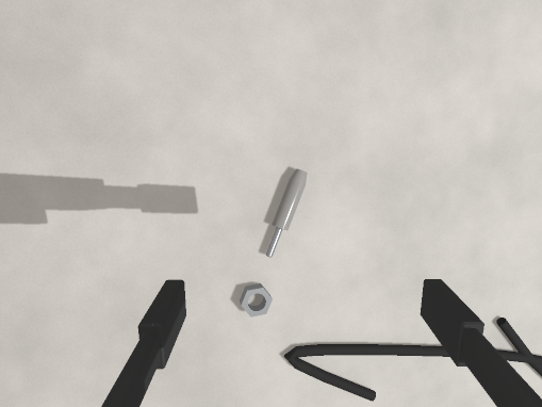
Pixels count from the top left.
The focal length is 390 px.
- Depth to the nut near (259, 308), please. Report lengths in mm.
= 228
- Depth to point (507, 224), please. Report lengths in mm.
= 262
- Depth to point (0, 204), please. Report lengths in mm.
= 201
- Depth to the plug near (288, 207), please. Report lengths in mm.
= 220
